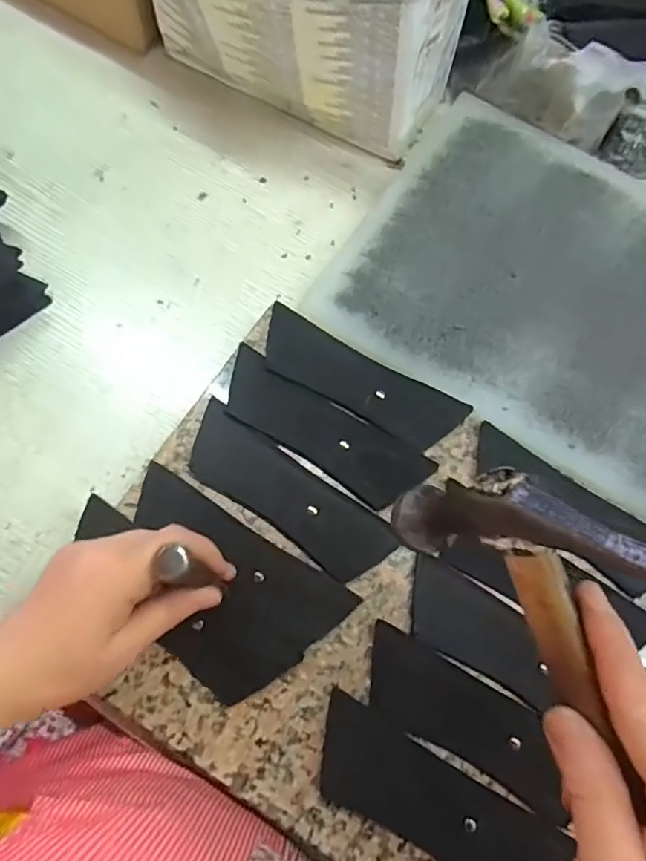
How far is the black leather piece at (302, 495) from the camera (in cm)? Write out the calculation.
Edges: (198, 428), (380, 562)
Actual size ≈ 15.7 cm
Size in pixels = √((380 − 198)² + (562 − 428)²) = 226 px
Focal length ≈ 540 px
Distance = focal length × actual size ÷ size in pixels = 540 × 15.7 ÷ 226 = 37.5 cm
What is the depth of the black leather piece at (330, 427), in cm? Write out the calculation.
Edges: (234, 362), (417, 484)
Actual size ≈ 16.1 cm
Size in pixels = √((417 − 234)² + (484 − 362)²) = 220 px
Distance = focal length × actual size ÷ size in pixels = 540 × 16.1 ÷ 220 = 39.5 cm
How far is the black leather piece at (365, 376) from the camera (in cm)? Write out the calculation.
Edges: (267, 330), (452, 430)
Actual size ≈ 16.1 cm
Size in pixels = √((452 − 267)² + (430 − 330)²) = 210 px
Distance = focal length × actual size ÷ size in pixels = 540 × 16.1 ÷ 210 = 41.4 cm
